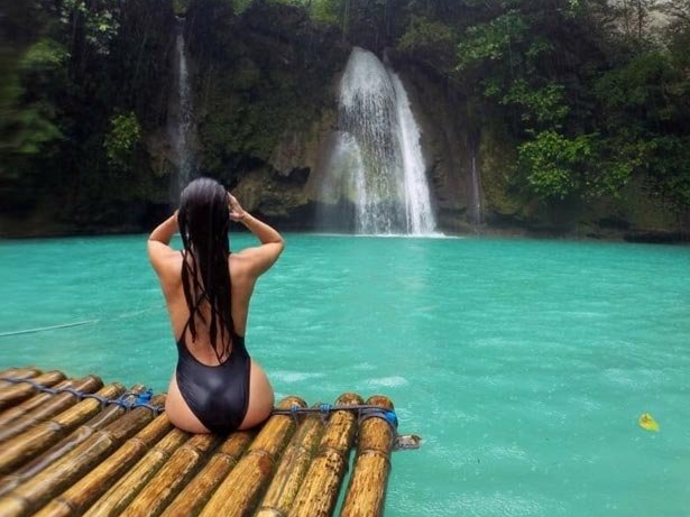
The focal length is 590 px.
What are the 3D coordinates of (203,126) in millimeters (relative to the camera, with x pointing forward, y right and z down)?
(17977, -4350, -4067)

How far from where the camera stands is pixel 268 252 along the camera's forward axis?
9.21 ft

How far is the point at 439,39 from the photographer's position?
56.1 feet

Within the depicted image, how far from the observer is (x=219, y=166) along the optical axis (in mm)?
18222

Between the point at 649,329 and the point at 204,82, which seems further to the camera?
the point at 204,82

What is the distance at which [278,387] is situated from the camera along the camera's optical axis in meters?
4.68

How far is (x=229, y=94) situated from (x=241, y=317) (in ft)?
54.6

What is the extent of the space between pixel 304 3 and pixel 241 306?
20.6m

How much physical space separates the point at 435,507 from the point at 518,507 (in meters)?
0.41

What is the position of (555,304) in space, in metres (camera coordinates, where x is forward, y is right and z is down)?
(7.86, 2.71, 0.60)

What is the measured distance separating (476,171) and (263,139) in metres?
6.52

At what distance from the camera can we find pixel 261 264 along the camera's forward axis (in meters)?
2.77

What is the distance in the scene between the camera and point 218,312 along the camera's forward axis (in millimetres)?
2636

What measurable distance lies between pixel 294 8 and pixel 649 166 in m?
10.9

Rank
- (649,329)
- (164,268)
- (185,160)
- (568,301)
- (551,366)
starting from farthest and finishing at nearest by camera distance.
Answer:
1. (185,160)
2. (568,301)
3. (649,329)
4. (551,366)
5. (164,268)

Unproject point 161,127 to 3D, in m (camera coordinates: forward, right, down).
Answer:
(17.55, -5.55, -3.96)

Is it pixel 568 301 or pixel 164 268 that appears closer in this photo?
pixel 164 268

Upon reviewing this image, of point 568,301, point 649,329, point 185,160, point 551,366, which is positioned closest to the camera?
point 551,366

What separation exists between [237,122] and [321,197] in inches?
138

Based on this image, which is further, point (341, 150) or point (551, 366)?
point (341, 150)

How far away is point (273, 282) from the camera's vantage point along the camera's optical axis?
9.26 meters

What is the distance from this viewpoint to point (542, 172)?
16.1 meters

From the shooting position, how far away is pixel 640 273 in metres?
10.6
